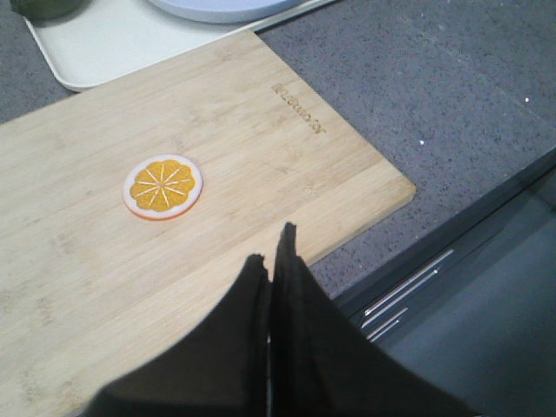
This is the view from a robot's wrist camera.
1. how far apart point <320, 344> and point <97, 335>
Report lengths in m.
around 0.225 metres
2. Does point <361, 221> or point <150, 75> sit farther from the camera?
point <150, 75>
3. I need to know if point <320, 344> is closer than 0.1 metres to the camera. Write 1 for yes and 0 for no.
1
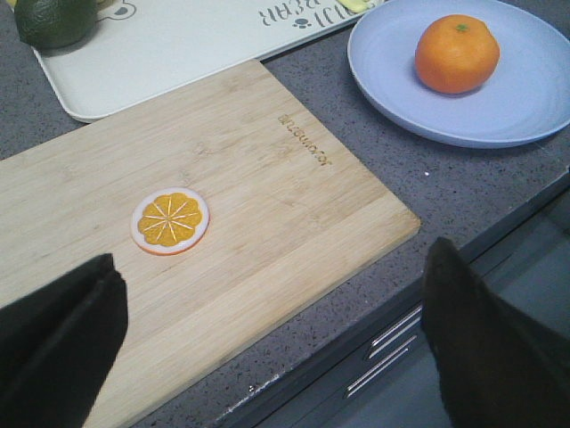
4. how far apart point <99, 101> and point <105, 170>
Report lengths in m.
around 0.102 metres
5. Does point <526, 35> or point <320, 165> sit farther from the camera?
point <526, 35>
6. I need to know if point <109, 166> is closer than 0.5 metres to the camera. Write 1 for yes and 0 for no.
1
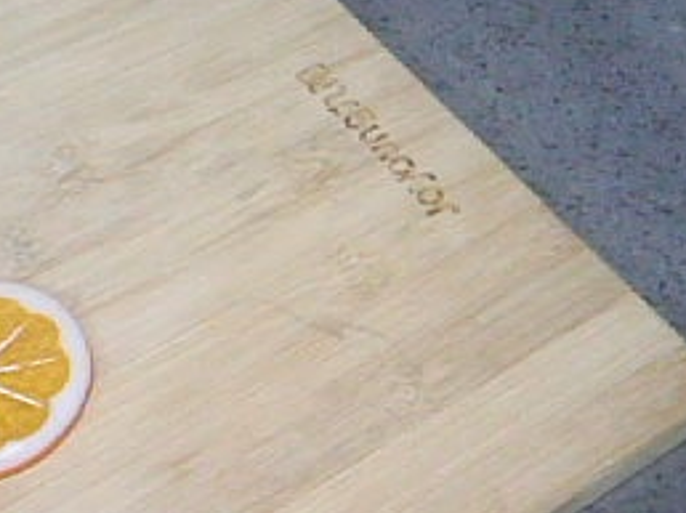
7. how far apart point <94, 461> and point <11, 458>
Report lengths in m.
around 0.019 metres
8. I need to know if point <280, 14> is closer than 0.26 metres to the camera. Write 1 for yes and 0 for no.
0
